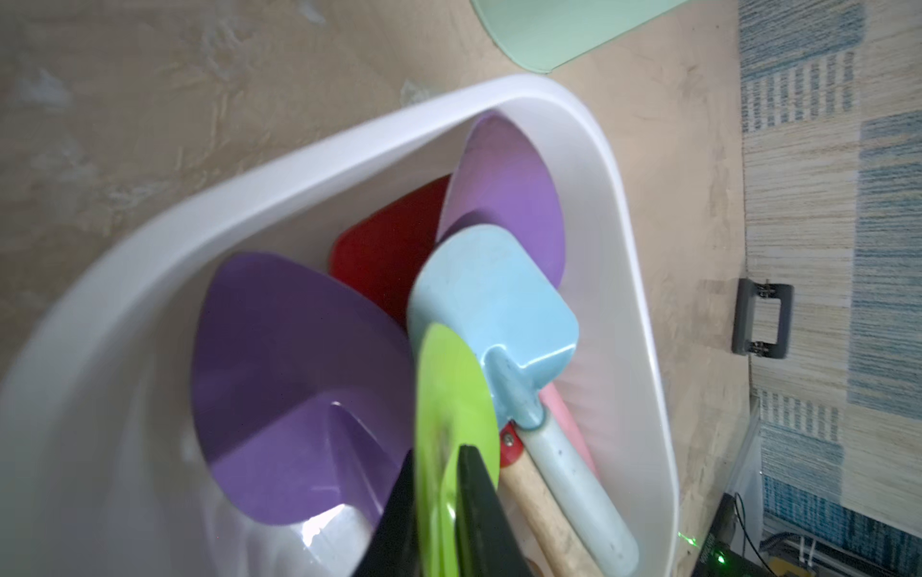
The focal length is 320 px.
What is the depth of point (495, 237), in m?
0.12
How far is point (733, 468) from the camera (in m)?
0.51
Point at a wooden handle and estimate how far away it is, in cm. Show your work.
Position in the image: (558, 542)
Endpoints: (533, 532), (563, 514)
Size in pixels = √((563 − 533)² + (532 − 514)²) = 35 px
Actual size ≈ 1.5 cm
Depth = focal length × actual size / size in pixels = 320 × 1.5 / 35 = 13.7 cm
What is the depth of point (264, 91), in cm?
10.8
